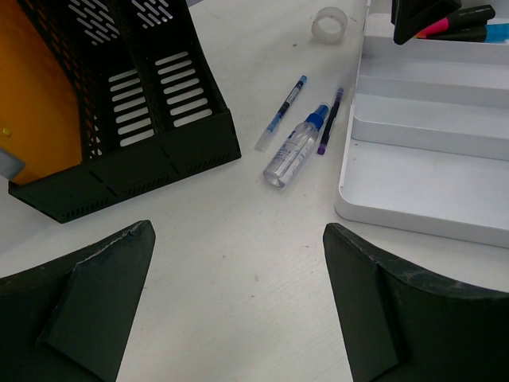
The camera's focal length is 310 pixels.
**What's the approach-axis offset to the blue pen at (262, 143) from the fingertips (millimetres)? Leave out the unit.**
236

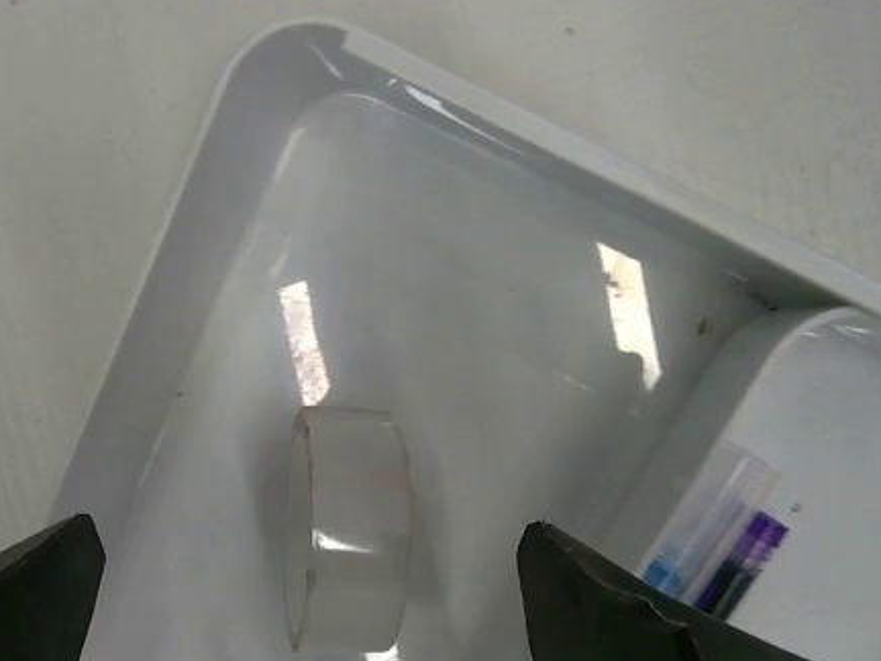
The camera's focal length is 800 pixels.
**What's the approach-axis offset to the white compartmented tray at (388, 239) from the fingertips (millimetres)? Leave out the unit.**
73

